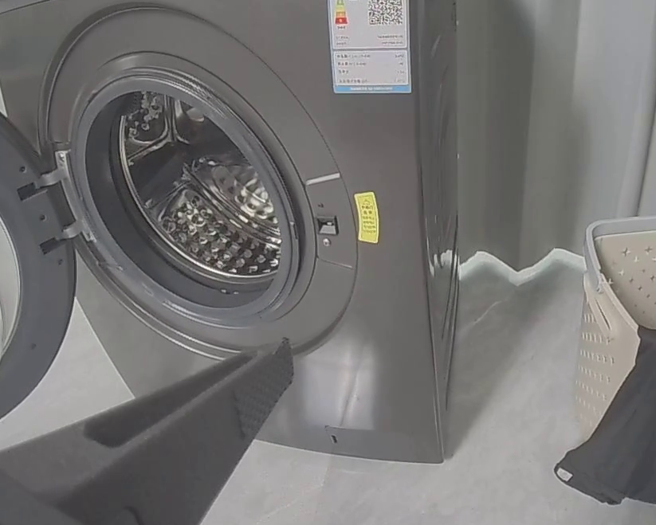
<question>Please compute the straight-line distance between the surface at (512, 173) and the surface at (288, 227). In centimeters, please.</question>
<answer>61.8 cm</answer>
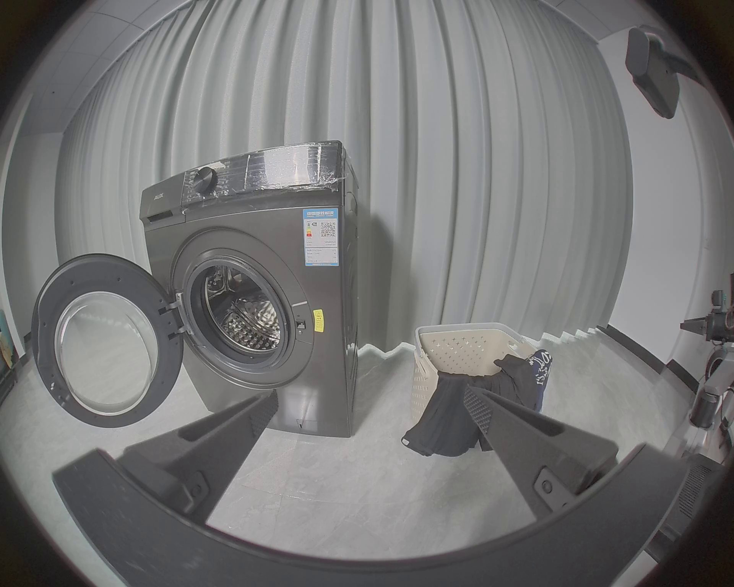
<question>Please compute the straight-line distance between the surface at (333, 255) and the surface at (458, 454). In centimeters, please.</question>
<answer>66.6 cm</answer>
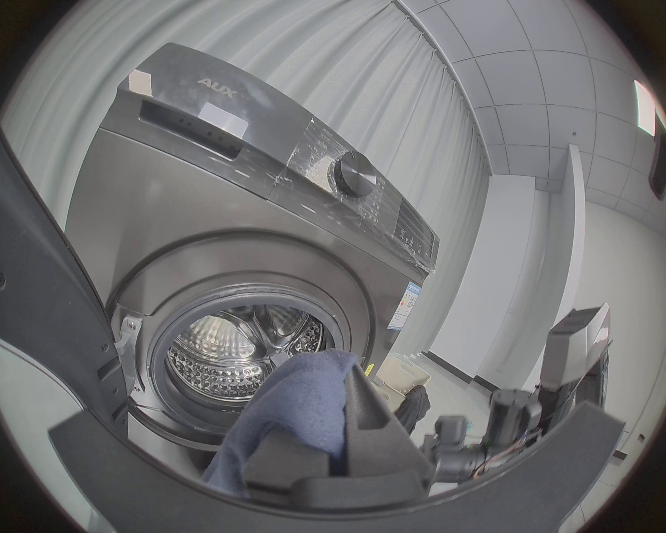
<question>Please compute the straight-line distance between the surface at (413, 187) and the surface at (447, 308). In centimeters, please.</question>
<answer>163.8 cm</answer>
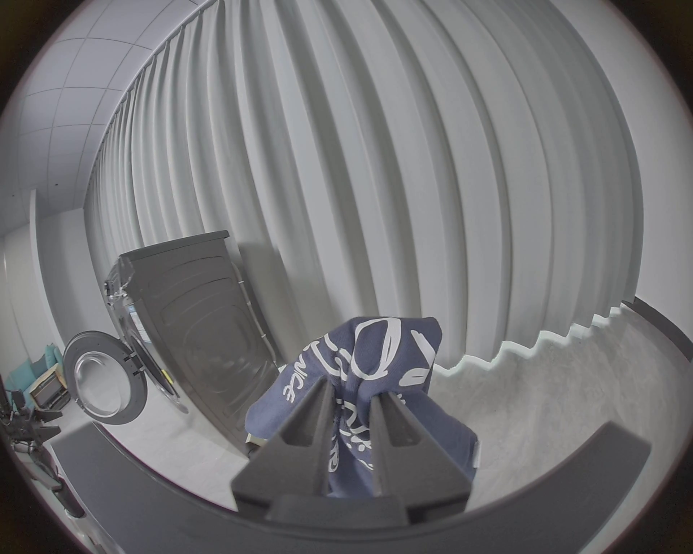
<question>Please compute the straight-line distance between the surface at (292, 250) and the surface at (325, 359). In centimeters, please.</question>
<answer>71.4 cm</answer>
